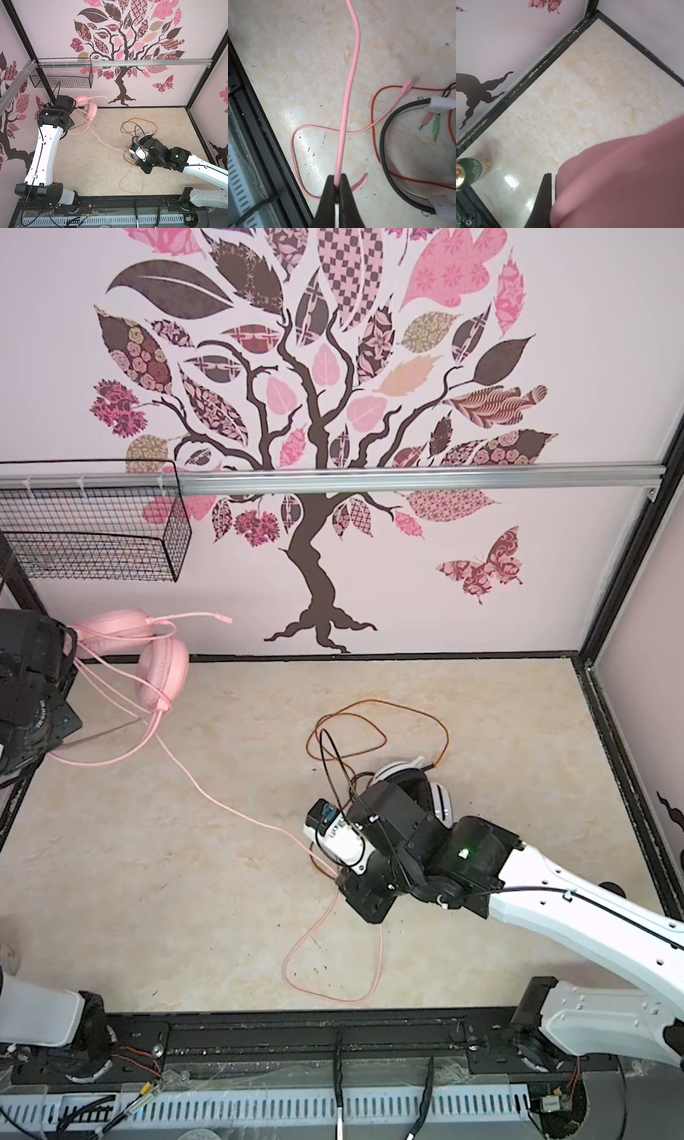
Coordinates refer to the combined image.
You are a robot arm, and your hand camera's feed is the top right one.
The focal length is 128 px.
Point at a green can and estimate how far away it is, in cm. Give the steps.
Pixel: (464, 175)
Opposite edges: (459, 159), (472, 183)
Size in the image = √((472 − 459)² + (183 − 159)²) = 27 px
Physical size ≈ 6.4 cm
Depth = focal length × physical size ÷ size in the image = 128 × 6.4 ÷ 27 = 30.3 cm
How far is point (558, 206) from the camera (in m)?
0.07
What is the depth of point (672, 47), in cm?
42.7
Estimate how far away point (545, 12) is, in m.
0.37
